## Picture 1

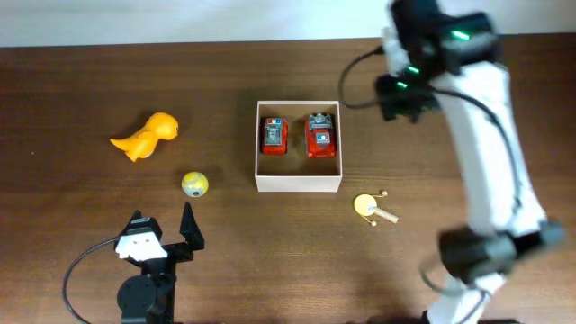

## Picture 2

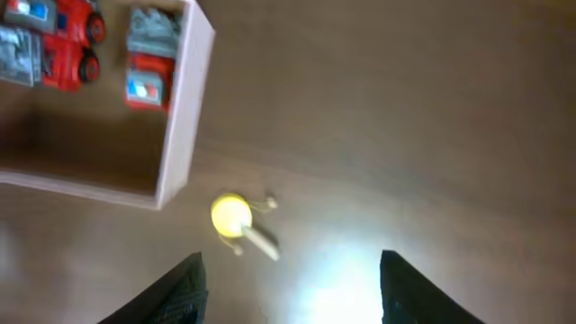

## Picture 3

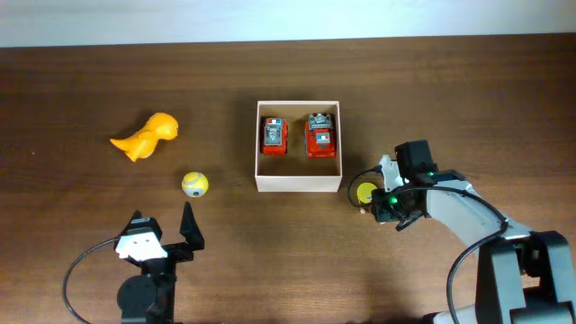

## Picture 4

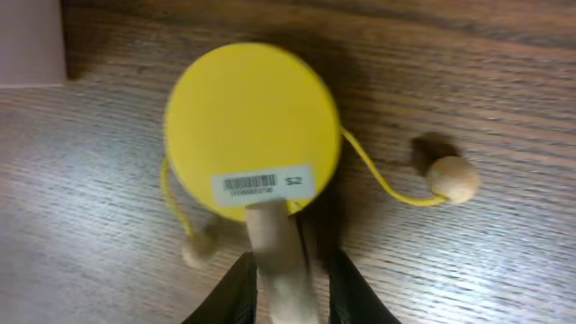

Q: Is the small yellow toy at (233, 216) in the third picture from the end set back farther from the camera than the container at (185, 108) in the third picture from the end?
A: Yep
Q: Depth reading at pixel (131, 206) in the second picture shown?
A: About 0.367 m
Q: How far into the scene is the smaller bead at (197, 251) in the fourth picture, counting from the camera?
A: About 0.104 m
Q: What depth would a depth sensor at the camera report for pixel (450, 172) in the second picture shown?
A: About 0.395 m
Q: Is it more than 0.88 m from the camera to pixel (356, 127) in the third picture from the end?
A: Nope
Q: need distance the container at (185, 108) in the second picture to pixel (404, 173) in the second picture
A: About 0.286 m
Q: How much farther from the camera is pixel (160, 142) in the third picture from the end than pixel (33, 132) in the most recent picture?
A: 0.242 m
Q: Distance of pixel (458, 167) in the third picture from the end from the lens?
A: About 0.395 m
